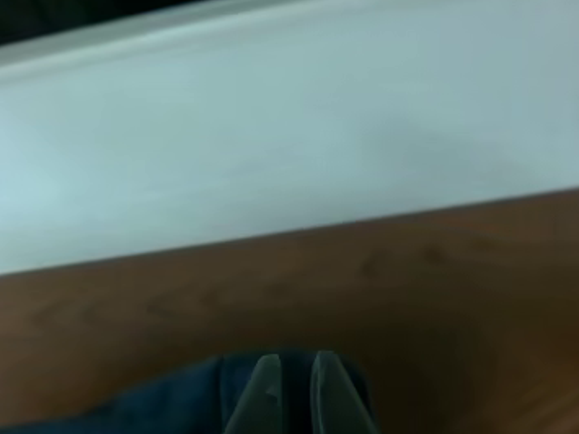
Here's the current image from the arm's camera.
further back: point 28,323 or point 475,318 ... point 28,323
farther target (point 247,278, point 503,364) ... point 247,278
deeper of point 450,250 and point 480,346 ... point 450,250
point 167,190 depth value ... 31.3 inches
